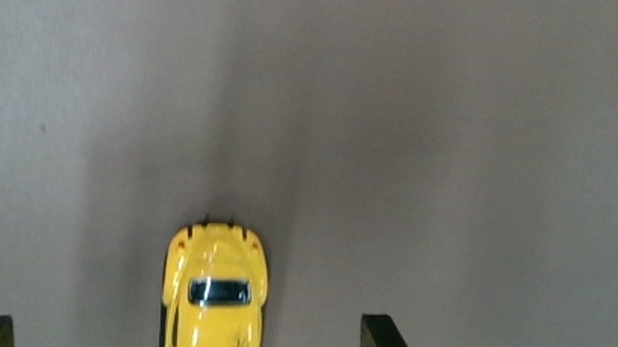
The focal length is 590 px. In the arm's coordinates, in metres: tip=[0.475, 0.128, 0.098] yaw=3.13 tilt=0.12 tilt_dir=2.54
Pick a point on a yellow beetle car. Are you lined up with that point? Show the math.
Yellow beetle car: at (215, 270)
Spot straight below the gripper: (180, 202)
Offset right in the picture ≈ 0.013 m
Offset up in the picture ≈ -0.023 m
Picture right, in the arm's axes = (cos(yaw), sin(yaw)) = (cos(3.13), sin(3.13)) = (-1.000, 0.012)
Picture up, in the arm's axes = (-sin(yaw), cos(yaw)) = (-0.012, -1.000)
Move = offset right × picture right + offset up × picture up = 0.013 × (-1.000, 0.012) + (-0.023) × (-0.012, -1.000) = (-0.013, 0.023) m
Target = tip + move = (0.475, 0.128) + (-0.013, 0.023) = (0.462, 0.151) m
Distance to move = √((-0.013)² + 0.023²) = 0.026 m
Lined up (within 0.02 m)? 0.026 ≥ 0.02, so no
